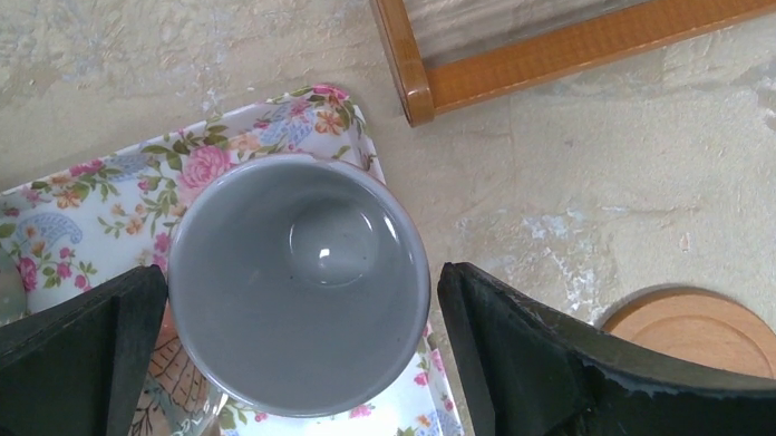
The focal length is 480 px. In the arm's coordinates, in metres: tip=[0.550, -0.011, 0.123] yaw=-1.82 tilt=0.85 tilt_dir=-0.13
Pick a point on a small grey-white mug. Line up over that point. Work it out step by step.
Small grey-white mug: pixel (300, 272)
Spot straight below the gripper: (339, 242)
Error right in the image ≈ -0.011 m
Error up in the image ≈ -0.008 m
Image right, in the arm's axes = (cos(yaw), sin(yaw)) = (cos(-1.82), sin(-1.82)) = (-0.247, -0.969)
Image up, in the arm's axes = (-sin(yaw), cos(yaw)) = (0.969, -0.247)
Move = error right × image right + error up × image up = -0.011 × (-0.247, -0.969) + (-0.008) × (0.969, -0.247) = (-0.005, 0.013) m
New position = tip + move = (0.550, -0.011) + (-0.005, 0.013) = (0.545, 0.002) m
Length of the move = √((-0.005)² + 0.013²) = 0.014 m
Lined up before moving (within 0.02 m)? 0.014 < 0.02, so yes
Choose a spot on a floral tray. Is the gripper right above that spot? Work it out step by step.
Floral tray: pixel (80, 224)
Spot straight below the gripper: (339, 242)
Error right in the image ≈ -0.143 m
Error up in the image ≈ 0.007 m
Image right, in the arm's axes = (cos(yaw), sin(yaw)) = (cos(-1.82), sin(-1.82)) = (-0.247, -0.969)
Image up, in the arm's axes = (-sin(yaw), cos(yaw)) = (0.969, -0.247)
Move = error right × image right + error up × image up = -0.143 × (-0.247, -0.969) + 0.007 × (0.969, -0.247) = (0.042, 0.137) m
New position = tip + move = (0.550, -0.011) + (0.042, 0.137) = (0.592, 0.126) m
Length of the move = √(0.042² + 0.137²) = 0.143 m
Lined up (within 0.02 m)? 0.143 ≥ 0.02, so no
